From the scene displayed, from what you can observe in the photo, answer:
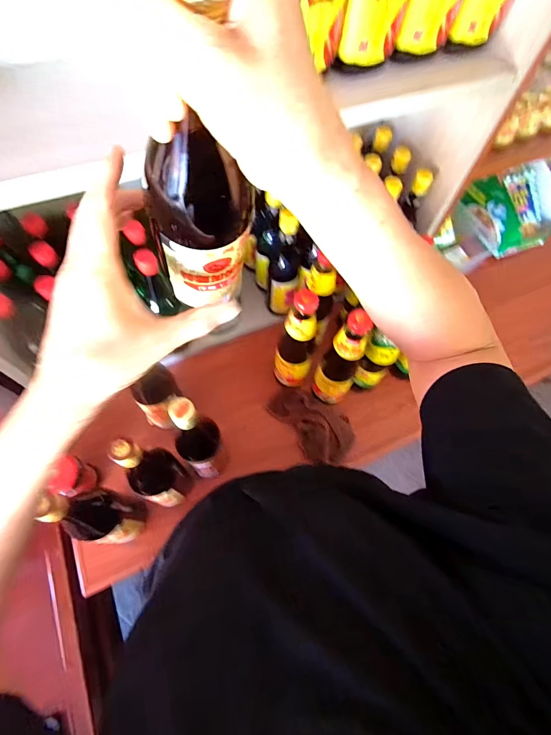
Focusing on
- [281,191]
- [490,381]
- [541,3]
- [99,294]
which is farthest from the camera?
[541,3]

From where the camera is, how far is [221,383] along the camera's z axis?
2.569 ft

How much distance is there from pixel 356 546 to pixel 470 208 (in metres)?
1.00

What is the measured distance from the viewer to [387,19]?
41.9 centimetres

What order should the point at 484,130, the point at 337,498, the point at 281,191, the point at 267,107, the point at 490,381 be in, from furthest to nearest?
the point at 484,130 > the point at 337,498 > the point at 490,381 > the point at 281,191 > the point at 267,107

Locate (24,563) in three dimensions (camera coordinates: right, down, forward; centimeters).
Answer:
(-44.2, 34.5, 61.9)

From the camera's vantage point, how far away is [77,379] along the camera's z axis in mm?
223

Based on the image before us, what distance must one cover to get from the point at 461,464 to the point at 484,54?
61.1cm

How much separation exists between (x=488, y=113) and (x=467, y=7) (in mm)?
151

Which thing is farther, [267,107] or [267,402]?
[267,402]

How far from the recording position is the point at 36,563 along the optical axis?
0.63 m

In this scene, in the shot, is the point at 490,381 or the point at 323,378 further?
the point at 323,378

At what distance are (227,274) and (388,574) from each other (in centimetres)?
24.7

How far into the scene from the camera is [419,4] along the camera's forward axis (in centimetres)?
42.7

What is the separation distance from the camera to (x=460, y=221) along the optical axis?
980 millimetres

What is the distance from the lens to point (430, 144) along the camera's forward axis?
659mm

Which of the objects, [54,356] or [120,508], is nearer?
[54,356]

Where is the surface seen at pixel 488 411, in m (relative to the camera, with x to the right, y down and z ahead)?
(0.163, 0.034, 0.269)

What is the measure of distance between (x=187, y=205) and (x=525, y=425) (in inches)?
10.86

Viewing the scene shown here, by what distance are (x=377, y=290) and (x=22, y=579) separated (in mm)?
747

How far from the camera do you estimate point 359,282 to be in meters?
0.27

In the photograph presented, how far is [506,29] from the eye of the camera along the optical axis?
49.1cm

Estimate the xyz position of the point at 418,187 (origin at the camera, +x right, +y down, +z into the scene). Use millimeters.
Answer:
(275, -345, 675)
